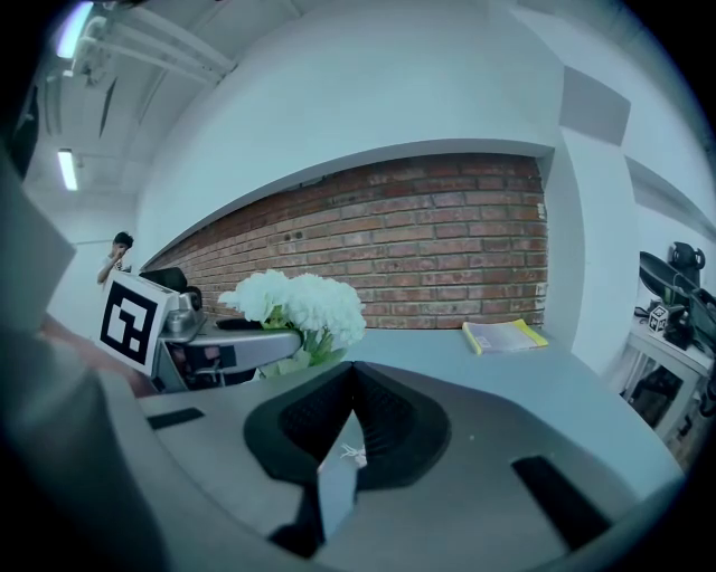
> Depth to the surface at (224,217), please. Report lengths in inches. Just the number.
36.4
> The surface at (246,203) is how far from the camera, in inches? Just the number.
30.3
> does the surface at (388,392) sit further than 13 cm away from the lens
No
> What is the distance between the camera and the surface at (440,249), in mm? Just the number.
582
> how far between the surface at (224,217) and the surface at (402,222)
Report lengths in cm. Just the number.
111.8
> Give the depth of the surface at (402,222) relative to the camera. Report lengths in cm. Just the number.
61.0
